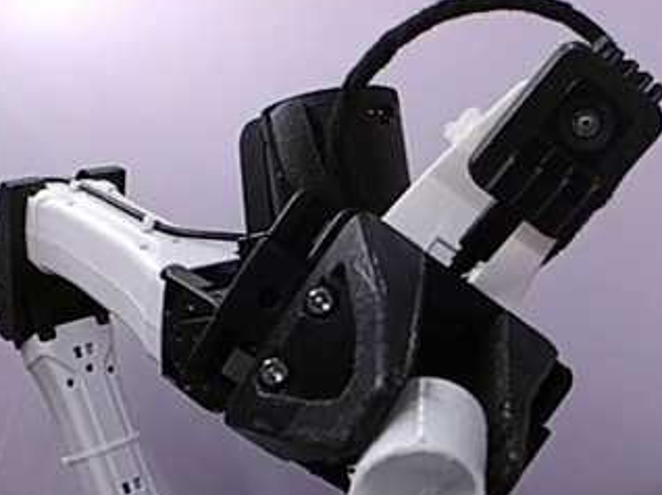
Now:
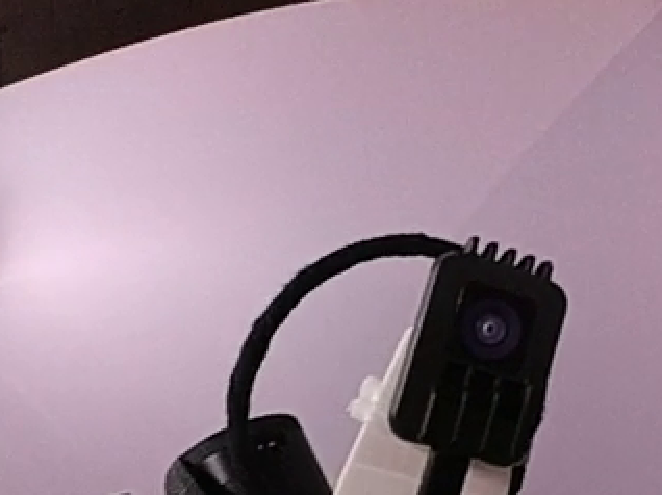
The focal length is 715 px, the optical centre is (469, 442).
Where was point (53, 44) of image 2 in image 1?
out of view
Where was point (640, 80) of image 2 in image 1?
out of view
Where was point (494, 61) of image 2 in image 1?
out of view
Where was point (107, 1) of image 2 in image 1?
out of view
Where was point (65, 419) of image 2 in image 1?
[49, 121]
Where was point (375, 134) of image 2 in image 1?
out of view
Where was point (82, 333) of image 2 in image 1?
[76, 39]
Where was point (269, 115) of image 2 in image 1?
out of view
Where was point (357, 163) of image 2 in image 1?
out of view
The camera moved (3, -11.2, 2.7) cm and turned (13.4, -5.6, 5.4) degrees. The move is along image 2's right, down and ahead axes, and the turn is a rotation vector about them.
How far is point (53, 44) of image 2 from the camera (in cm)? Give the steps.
Match in image 1: out of view, so can't triangulate
Depth by eye ≈ 161.0 cm
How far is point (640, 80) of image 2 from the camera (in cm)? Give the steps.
Match in image 1: out of view, so can't triangulate
Depth by eye ≈ 75.4 cm
